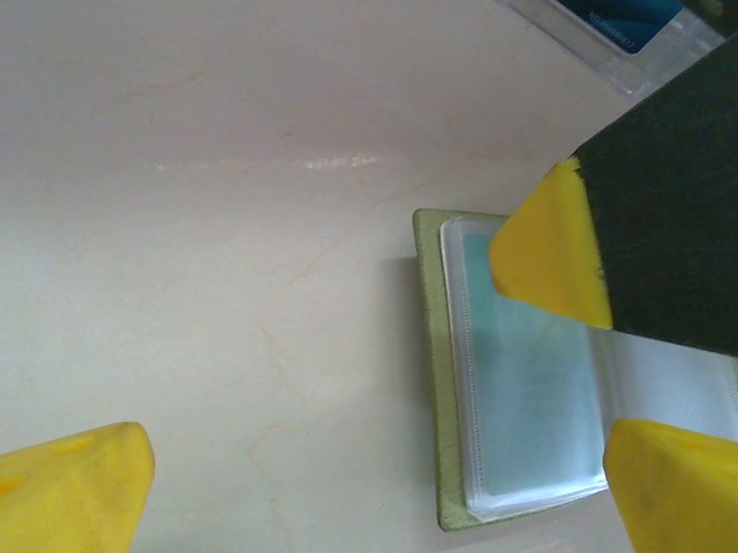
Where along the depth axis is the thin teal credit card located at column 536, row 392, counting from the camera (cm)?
around 15.8cm
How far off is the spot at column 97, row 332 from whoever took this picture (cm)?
around 14.9cm
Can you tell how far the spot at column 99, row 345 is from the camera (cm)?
around 14.8cm
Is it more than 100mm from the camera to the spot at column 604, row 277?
no
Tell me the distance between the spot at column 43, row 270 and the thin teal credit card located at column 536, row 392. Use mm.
around 173mm
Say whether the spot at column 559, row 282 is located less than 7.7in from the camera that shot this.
yes
